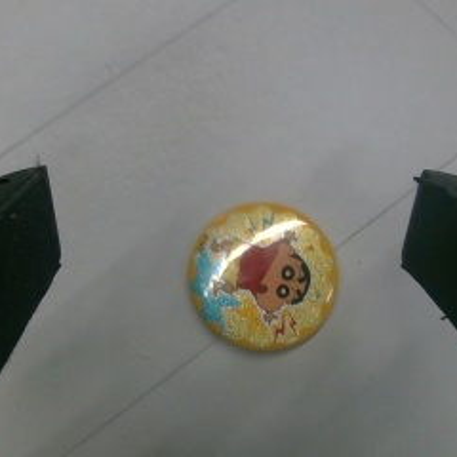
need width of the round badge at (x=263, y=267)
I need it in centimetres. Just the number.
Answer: 4.4
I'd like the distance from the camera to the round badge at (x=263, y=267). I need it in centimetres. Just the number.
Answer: 12.3
